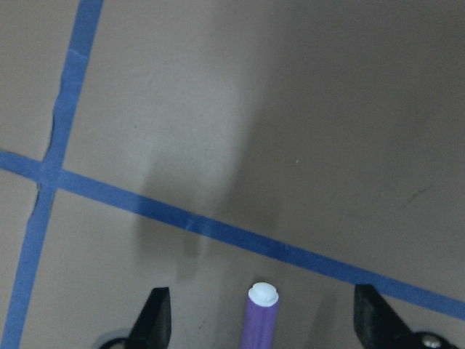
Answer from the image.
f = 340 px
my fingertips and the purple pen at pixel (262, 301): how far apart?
About 0.3 in from the purple pen at pixel (262, 301).
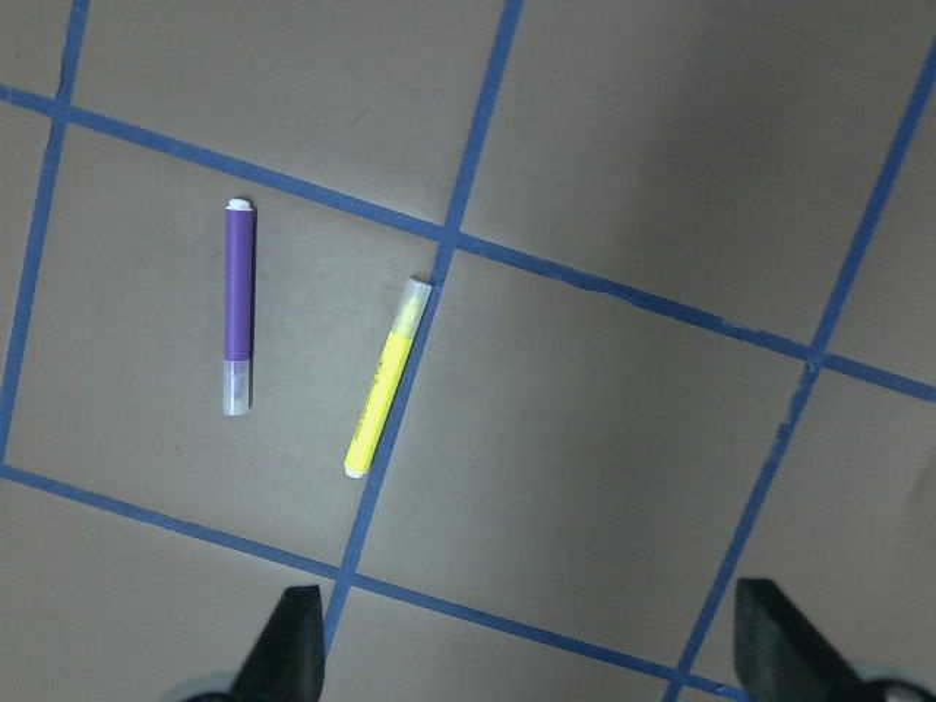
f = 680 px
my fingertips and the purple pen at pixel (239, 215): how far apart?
About 12.5 in from the purple pen at pixel (239, 215).
